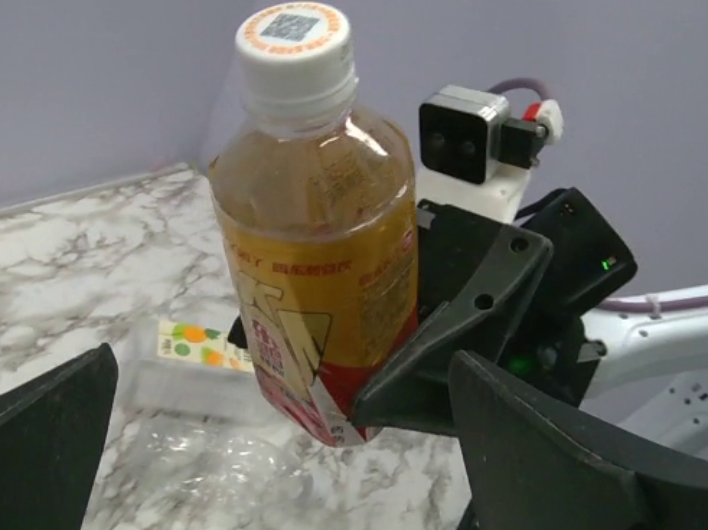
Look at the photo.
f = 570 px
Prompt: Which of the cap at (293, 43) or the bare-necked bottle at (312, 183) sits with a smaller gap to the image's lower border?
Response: the bare-necked bottle

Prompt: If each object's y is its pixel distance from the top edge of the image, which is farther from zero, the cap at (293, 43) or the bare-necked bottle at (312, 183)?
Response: the bare-necked bottle

